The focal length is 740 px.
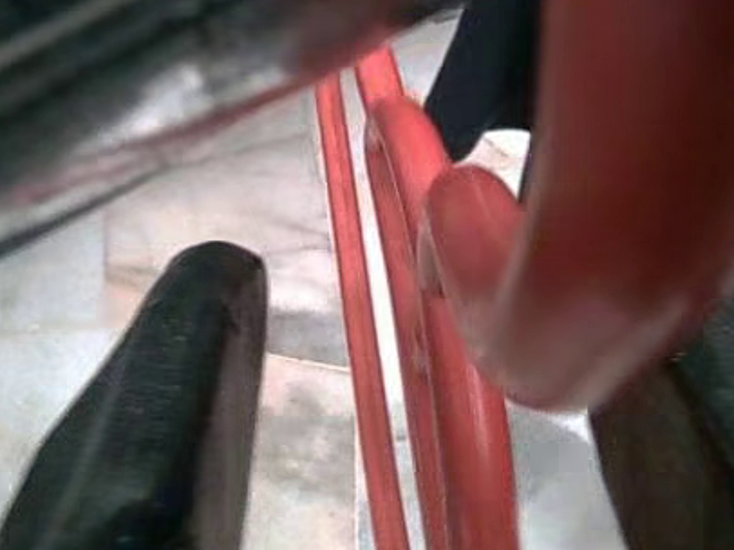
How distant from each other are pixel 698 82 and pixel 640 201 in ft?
0.03

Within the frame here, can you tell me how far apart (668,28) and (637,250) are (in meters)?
0.02

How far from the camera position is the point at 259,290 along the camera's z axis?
94mm

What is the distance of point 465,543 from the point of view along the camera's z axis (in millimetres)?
94

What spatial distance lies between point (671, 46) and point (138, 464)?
0.170 feet

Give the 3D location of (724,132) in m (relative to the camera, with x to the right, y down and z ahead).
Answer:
(0.026, -0.010, 0.051)

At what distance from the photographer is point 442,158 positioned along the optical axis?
0.348 ft

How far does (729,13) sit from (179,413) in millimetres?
53

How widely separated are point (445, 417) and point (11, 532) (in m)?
0.05

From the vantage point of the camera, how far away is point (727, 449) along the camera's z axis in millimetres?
63

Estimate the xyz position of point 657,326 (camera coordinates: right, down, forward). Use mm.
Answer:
(26, 4, 65)

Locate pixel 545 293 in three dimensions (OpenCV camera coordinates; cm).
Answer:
(1.6, 0.2, 6.6)

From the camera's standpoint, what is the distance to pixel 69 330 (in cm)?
96.1

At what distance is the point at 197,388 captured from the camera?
0.07m

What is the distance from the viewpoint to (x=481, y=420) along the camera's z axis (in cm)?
9.1

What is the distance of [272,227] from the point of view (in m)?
1.00

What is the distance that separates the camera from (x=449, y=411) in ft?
0.30
